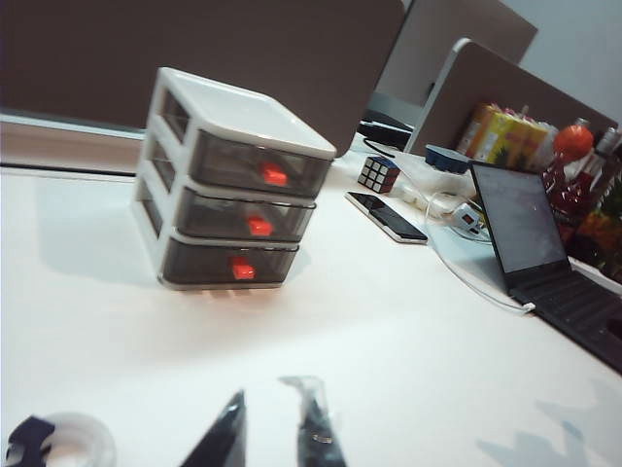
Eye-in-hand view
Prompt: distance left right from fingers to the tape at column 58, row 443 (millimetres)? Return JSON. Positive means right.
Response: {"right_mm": -138}

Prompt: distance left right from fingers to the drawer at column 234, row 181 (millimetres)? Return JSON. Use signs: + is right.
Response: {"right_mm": -67}

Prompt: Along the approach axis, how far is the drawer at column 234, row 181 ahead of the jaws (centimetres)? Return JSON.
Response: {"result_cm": 29.3}

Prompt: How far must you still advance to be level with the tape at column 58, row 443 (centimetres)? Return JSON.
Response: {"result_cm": 9.4}

